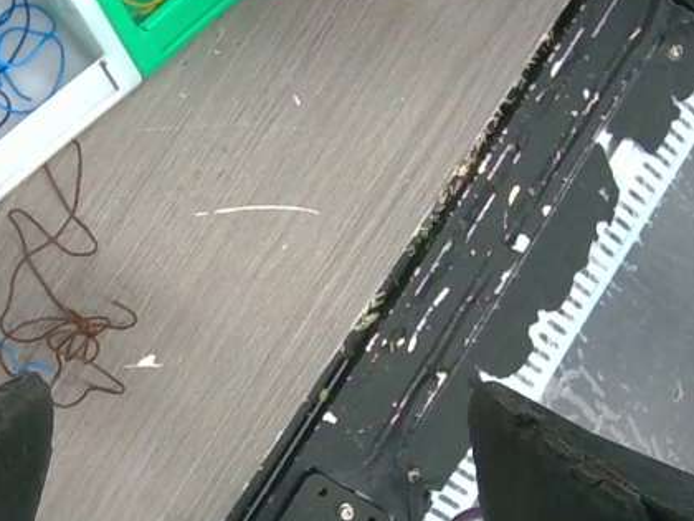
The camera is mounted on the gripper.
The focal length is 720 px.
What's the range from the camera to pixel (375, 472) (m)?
Around 0.480 m
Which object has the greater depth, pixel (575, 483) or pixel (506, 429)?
Pixel (506, 429)
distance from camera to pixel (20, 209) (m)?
Around 0.412 m
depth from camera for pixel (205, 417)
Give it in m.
Around 0.447 m
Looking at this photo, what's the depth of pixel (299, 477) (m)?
Around 0.466 m
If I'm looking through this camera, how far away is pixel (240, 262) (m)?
Around 0.452 m
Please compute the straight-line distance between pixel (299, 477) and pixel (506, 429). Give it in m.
Around 0.364 m
